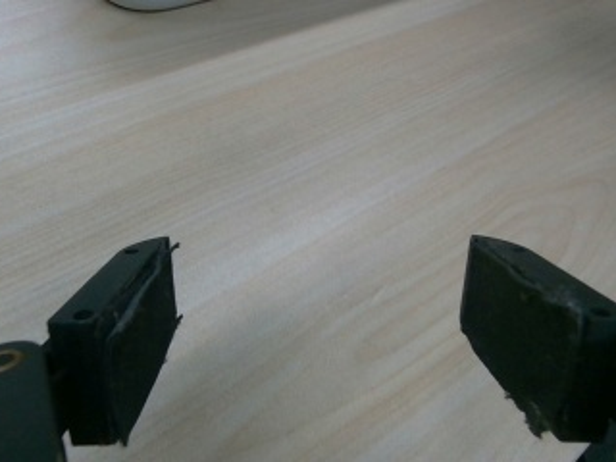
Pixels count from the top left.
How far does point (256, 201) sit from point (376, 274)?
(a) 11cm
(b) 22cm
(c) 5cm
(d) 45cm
c

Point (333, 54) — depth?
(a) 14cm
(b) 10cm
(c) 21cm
c

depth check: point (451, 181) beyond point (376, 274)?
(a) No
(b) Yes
b

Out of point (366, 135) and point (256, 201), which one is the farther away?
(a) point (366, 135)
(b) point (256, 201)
a

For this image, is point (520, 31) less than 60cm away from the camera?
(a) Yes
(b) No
a

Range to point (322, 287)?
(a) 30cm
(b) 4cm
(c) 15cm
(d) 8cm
c

